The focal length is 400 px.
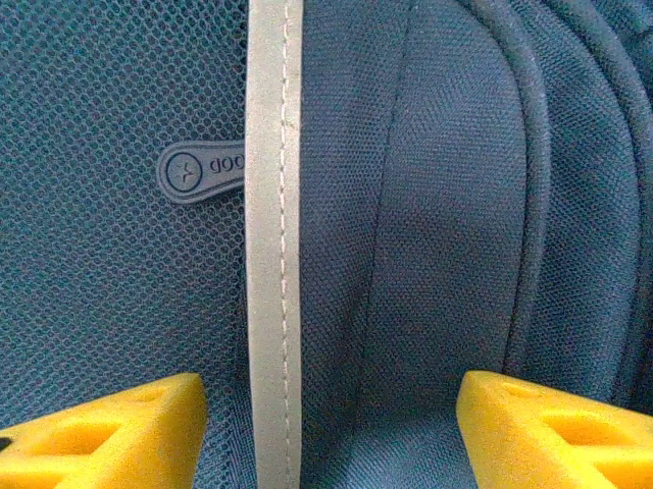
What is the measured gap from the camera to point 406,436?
104 mm

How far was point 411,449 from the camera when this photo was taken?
0.104 metres

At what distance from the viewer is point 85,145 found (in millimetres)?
88

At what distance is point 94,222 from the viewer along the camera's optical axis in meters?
0.090

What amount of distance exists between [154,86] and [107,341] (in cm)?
6.0

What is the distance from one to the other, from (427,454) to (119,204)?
0.098 metres

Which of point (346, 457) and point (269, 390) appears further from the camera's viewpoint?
point (346, 457)

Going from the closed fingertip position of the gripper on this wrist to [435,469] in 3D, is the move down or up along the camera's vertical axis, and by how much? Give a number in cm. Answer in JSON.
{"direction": "down", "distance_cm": 2.3}

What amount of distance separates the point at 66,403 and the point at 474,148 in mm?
115

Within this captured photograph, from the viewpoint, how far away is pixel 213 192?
0.291ft

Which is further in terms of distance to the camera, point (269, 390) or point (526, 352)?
point (526, 352)

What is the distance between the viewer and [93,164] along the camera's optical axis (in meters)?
0.088

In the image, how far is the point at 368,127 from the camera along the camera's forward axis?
8.8 cm

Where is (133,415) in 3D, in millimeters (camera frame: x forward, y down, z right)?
(72, 31, -35)

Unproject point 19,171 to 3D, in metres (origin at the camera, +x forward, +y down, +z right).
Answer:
(0.088, -0.016, -0.068)

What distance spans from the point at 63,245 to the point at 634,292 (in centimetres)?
14.0

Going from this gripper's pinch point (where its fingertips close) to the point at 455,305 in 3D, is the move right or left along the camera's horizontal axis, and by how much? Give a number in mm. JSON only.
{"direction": "right", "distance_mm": 30}

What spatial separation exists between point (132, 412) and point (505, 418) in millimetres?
68

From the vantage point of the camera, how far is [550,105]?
0.327ft

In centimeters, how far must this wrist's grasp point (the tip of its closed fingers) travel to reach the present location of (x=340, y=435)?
1.5

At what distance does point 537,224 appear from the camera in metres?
0.095

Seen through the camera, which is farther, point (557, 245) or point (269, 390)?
point (557, 245)

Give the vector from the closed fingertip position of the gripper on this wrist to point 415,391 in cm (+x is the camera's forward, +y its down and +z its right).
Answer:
(0.9, 0.3, 2.1)

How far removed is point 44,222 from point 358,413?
0.088 metres

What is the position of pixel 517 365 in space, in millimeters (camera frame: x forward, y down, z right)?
(102, 31, 49)
